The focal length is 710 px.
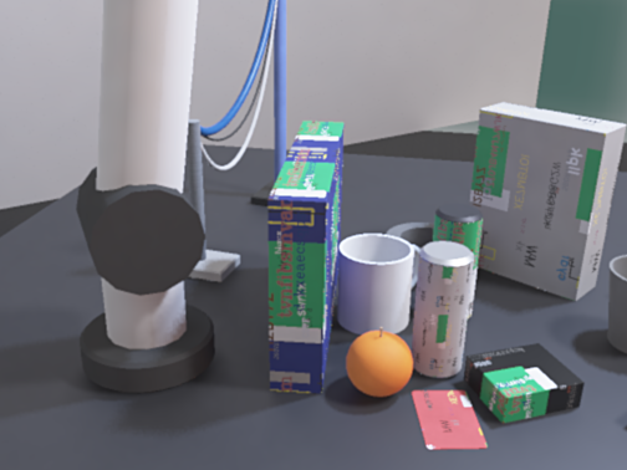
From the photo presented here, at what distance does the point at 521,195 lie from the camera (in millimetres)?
892

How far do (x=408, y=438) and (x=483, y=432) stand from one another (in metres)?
0.070

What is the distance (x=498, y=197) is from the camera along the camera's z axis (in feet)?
3.007

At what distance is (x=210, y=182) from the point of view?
1.291 metres

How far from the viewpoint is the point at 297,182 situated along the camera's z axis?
2.173 ft

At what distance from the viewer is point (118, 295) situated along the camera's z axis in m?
0.680

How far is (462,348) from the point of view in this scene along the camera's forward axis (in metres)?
0.715

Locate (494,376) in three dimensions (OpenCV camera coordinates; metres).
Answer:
(0.174, 0.135, 0.673)

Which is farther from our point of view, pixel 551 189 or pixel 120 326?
pixel 551 189

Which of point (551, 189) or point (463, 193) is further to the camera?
point (463, 193)

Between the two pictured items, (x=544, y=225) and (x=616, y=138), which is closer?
(x=616, y=138)

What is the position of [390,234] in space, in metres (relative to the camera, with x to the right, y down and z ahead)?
(0.103, -0.001, 0.949)

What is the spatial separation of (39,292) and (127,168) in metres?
0.332

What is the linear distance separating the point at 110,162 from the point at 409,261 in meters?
0.337

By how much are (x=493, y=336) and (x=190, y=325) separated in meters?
0.339

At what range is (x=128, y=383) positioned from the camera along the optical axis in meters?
0.682

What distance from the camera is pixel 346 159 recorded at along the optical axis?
1.437m
